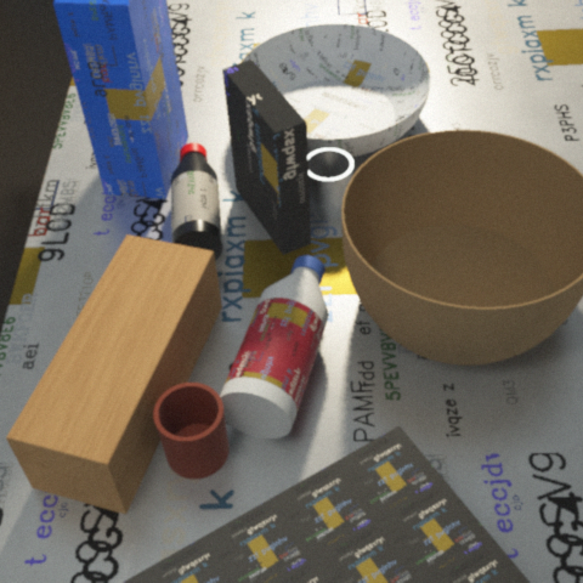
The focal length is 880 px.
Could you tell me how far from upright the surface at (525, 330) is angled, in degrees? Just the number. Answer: 6
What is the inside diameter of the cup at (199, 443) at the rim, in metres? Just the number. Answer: 0.048
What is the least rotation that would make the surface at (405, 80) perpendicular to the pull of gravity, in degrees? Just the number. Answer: 47
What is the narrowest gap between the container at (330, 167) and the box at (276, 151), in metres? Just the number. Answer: 0.020
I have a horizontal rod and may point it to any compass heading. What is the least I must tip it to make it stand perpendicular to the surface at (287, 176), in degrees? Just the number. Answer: 0
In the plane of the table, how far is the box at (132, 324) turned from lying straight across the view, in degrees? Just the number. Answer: 73
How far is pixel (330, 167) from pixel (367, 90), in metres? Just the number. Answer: 0.178
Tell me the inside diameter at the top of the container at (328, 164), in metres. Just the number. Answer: 0.044
